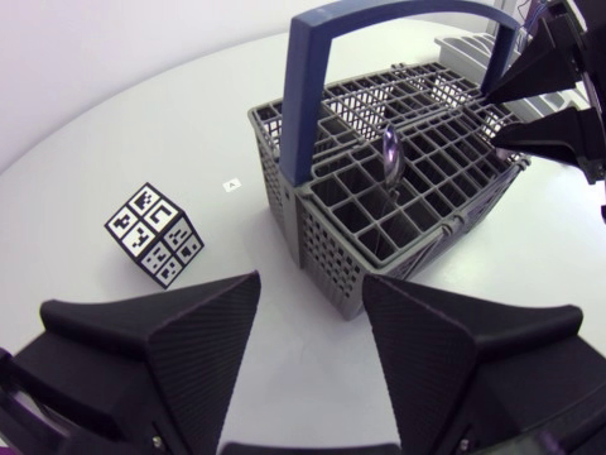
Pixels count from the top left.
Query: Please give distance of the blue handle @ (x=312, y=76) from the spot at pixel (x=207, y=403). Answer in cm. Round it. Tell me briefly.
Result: I'd say 12 centimetres.
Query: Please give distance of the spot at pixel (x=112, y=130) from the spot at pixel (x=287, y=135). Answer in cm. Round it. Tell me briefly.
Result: I'd say 41 centimetres.
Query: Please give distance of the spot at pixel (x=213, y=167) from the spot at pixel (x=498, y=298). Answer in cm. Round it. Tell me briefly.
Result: I'd say 35 centimetres.
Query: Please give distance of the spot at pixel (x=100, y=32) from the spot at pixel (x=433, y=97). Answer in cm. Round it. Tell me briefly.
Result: I'd say 56 centimetres.
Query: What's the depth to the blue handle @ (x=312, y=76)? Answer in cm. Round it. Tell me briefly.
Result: Around 10 centimetres.
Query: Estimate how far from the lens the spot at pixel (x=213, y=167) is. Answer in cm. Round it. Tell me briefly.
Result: Its depth is about 33 centimetres.
